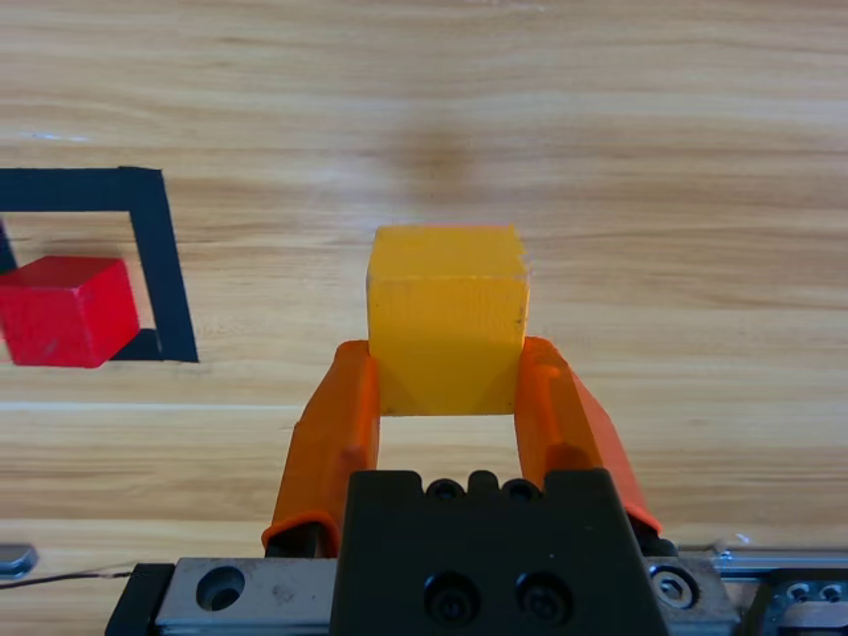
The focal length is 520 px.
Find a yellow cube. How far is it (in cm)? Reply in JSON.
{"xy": [448, 288], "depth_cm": 12.6}
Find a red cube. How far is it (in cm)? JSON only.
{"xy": [69, 314], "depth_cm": 22.3}
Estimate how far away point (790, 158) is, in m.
0.23
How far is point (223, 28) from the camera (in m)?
0.21
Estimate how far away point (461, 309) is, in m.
0.13
